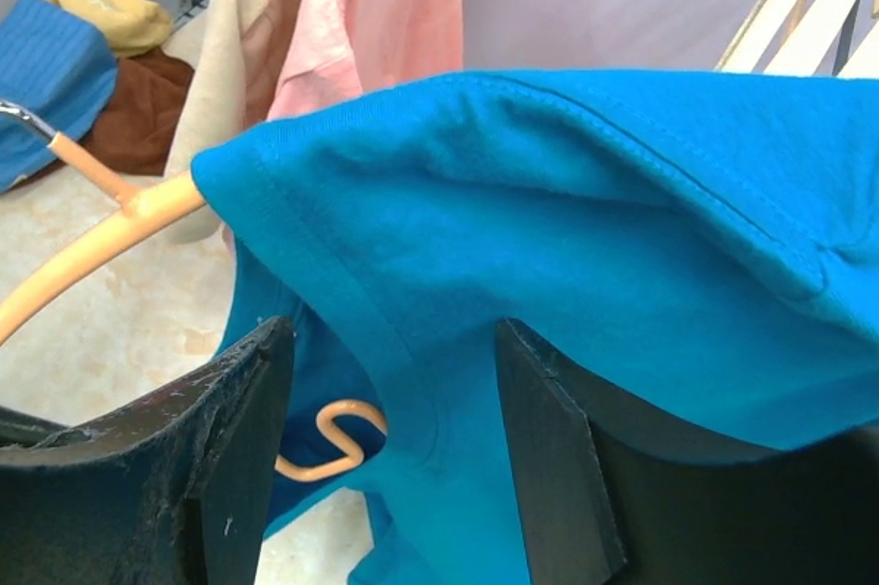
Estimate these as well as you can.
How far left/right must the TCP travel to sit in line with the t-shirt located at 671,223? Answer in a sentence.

The TCP must translate sideways to align with the t-shirt located at 671,223, by 63 mm to the right.

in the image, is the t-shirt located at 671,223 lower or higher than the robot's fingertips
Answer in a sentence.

The t-shirt located at 671,223 is higher in the image.

